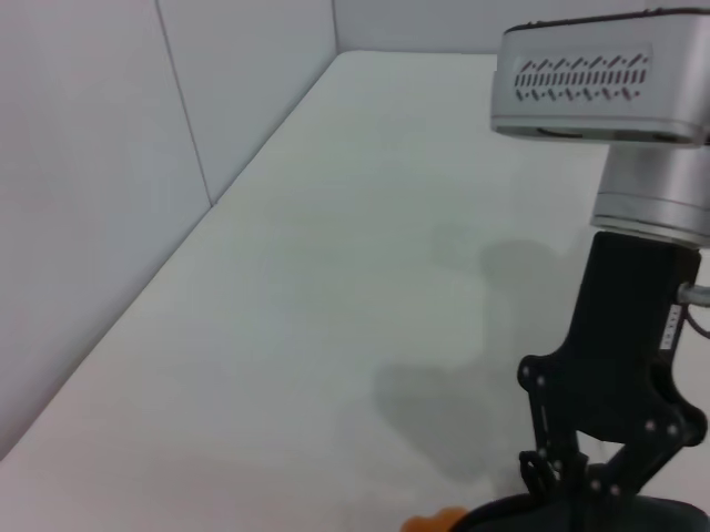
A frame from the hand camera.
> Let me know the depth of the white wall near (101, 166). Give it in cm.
Somewhere near 52.2cm.
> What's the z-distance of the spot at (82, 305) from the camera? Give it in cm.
Roughly 52.5cm.
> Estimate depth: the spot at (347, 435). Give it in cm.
It's roughly 44.8cm from the lens.
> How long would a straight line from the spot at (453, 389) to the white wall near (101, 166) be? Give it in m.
Best guess: 0.313m.
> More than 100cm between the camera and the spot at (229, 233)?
No
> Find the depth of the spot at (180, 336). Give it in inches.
The spot at (180, 336) sits about 21.1in away.
